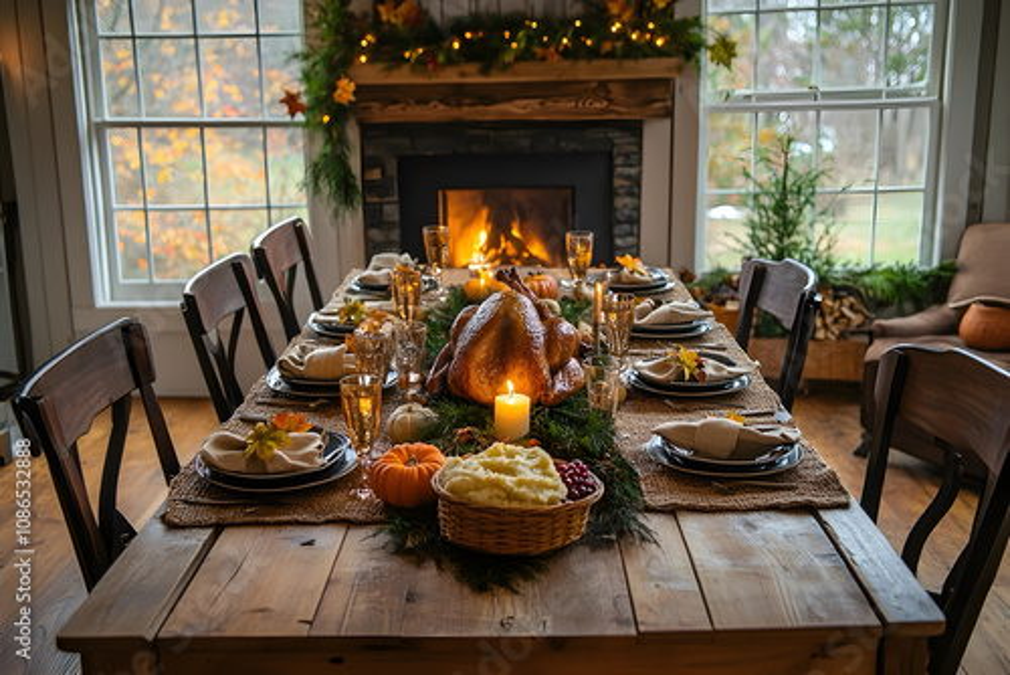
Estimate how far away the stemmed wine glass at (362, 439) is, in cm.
169.0
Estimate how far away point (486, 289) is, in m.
2.70
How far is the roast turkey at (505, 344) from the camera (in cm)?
193.1
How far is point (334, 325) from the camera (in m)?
2.65
